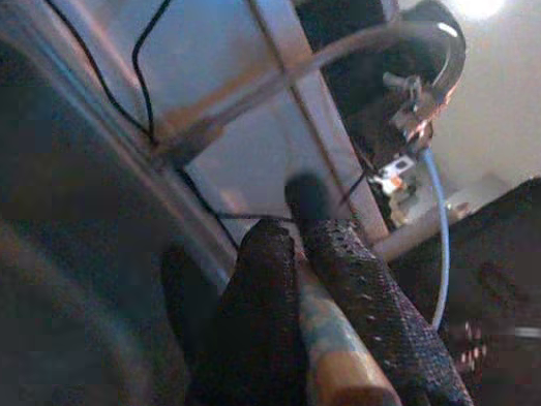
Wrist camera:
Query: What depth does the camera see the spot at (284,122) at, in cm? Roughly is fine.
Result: From the viewpoint of this photo, the spot at (284,122) is 56cm away.
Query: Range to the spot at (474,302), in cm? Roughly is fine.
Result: From where the picture was taken, the spot at (474,302) is about 49cm away.
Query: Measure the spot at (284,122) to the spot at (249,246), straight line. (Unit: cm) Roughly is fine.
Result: The spot at (284,122) and the spot at (249,246) are 50cm apart.
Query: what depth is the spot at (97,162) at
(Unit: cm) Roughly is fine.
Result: The depth of the spot at (97,162) is 42cm.
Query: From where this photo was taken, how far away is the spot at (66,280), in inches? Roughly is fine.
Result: Relative to the camera, the spot at (66,280) sits at a depth of 18in.
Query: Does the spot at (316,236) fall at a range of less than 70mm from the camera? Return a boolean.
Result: False
